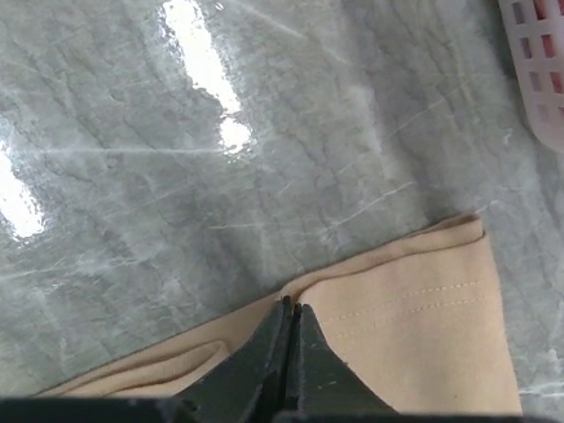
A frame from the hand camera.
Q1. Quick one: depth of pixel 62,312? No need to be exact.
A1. approximately 6 in

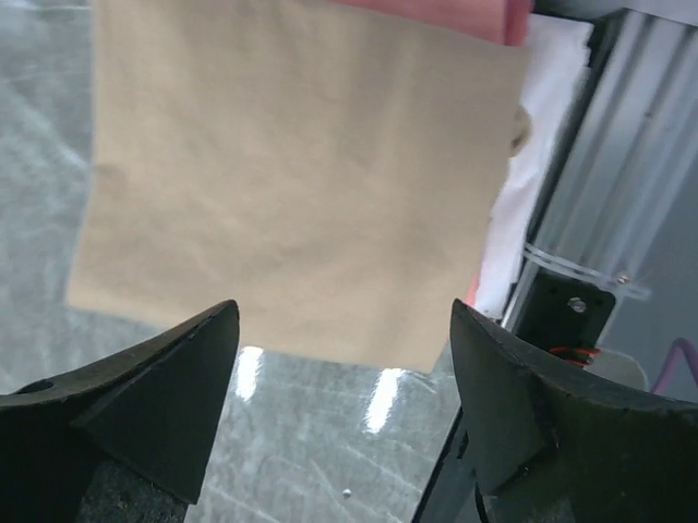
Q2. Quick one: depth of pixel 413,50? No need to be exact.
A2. approximately 9 in

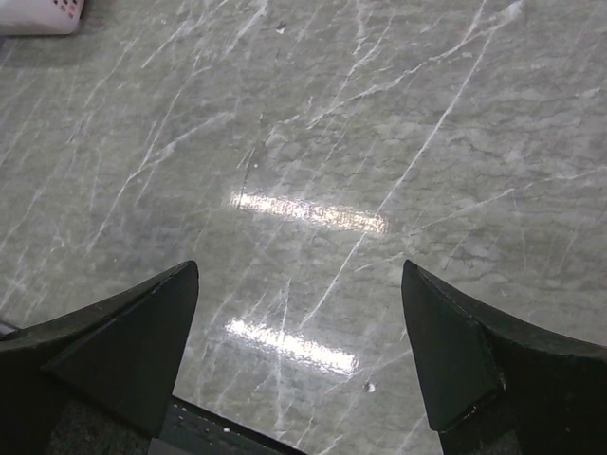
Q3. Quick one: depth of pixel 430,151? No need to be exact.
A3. approximately 13 in

